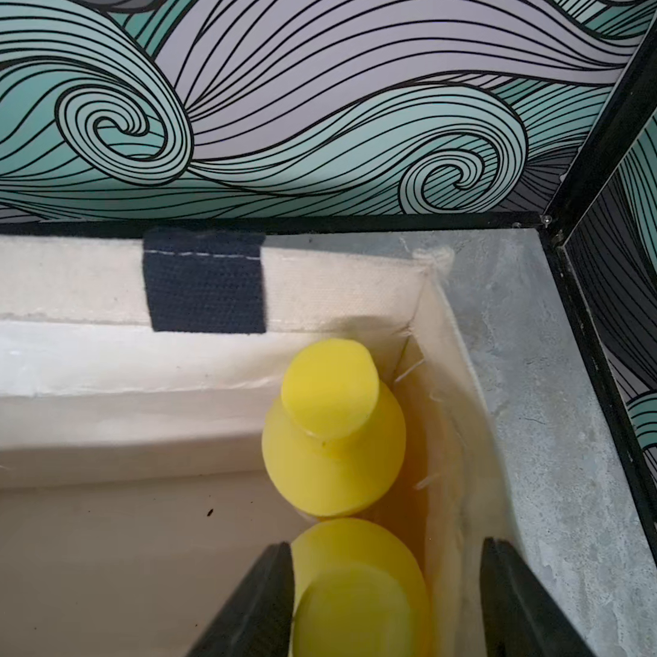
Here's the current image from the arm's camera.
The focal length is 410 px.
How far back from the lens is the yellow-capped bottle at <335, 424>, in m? About 0.115 meters.
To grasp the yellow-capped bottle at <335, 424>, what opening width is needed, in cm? About 4.8 centimeters.
